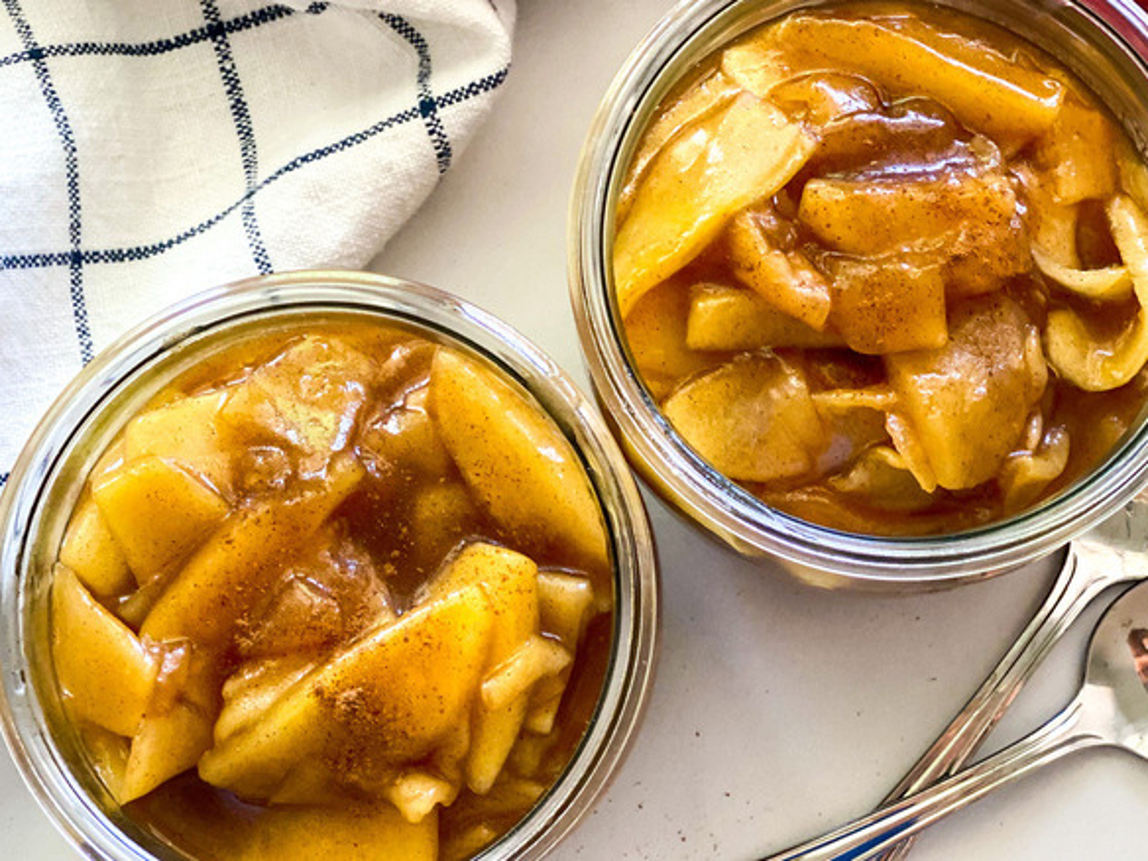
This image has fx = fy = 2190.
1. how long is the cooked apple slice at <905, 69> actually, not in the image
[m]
0.052
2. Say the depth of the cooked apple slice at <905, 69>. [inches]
13.2
